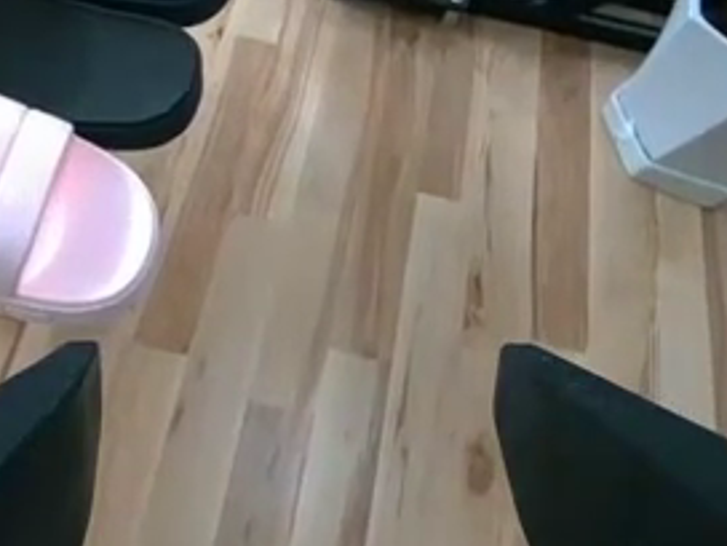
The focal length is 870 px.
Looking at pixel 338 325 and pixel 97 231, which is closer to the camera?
pixel 97 231

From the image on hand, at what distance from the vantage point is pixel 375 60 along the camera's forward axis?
0.739 meters

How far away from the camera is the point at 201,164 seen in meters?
0.648

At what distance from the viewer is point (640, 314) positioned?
0.667m

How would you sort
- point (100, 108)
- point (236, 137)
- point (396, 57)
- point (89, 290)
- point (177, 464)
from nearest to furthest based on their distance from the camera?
1. point (89, 290)
2. point (100, 108)
3. point (177, 464)
4. point (236, 137)
5. point (396, 57)

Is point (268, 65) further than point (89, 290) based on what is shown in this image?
Yes

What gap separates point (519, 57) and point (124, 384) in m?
0.451

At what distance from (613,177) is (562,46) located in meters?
0.143

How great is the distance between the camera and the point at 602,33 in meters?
0.800

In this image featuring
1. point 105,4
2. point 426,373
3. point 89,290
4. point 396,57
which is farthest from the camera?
point 396,57

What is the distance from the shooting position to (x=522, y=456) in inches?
4.08

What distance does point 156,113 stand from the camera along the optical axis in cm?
43.8

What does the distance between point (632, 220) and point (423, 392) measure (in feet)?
0.775

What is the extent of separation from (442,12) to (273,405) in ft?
1.319

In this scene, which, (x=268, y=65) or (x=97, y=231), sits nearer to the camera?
(x=97, y=231)

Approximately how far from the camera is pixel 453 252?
0.658 m

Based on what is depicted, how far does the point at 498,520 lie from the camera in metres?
0.564

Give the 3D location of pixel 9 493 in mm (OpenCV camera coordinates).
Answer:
(-30, 18, 69)

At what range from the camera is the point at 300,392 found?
57.5 cm

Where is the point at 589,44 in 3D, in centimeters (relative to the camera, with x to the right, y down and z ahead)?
(19.9, -20.6, 80.5)

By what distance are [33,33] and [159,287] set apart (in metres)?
0.203

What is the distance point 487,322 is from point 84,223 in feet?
1.064

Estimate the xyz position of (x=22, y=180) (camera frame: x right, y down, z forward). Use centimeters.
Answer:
(-15.7, -4.2, 38.1)
